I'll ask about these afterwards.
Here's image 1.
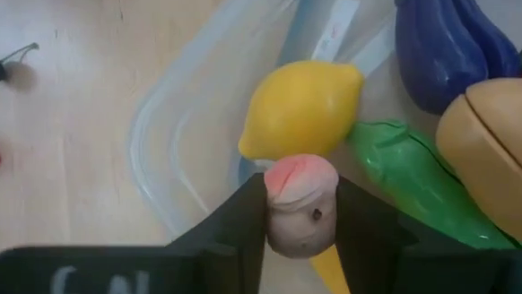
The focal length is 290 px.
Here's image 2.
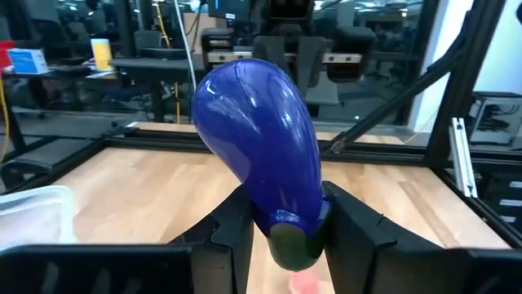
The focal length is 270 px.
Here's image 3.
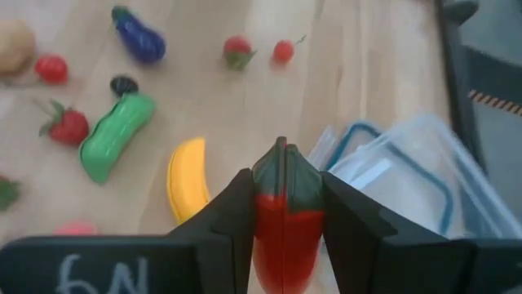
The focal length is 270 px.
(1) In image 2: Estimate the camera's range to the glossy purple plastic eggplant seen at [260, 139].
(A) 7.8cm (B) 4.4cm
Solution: A
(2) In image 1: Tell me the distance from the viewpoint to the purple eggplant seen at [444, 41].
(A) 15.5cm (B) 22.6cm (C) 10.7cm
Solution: C
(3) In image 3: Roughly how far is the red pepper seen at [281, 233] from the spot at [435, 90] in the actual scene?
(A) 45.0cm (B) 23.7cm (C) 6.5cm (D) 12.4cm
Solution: A
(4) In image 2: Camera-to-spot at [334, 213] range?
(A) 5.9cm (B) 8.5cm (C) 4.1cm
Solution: B
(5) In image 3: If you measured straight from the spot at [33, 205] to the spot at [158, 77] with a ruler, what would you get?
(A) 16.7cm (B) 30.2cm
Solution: A
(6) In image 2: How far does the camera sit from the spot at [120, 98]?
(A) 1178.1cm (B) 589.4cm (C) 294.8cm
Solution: C
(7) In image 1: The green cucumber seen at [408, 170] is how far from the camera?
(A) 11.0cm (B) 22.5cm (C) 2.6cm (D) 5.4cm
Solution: A
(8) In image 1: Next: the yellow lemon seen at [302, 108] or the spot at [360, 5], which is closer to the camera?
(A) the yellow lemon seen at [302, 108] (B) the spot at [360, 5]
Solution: A
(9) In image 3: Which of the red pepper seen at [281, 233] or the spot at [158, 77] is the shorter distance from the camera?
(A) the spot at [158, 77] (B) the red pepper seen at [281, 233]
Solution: B
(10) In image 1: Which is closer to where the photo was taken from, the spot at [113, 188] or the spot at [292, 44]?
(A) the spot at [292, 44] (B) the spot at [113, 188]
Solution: A
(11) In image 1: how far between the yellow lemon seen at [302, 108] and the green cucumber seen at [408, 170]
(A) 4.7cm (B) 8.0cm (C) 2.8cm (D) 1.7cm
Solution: A
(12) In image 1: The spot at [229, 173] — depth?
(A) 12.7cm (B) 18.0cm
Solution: B
